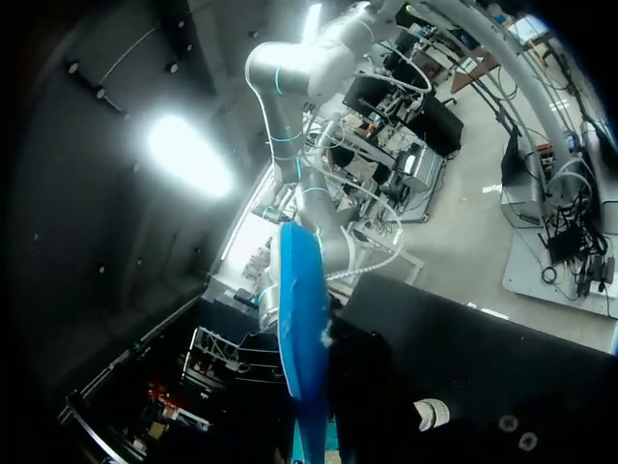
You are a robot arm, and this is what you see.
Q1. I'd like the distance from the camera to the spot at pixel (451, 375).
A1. Approximately 21.6cm.

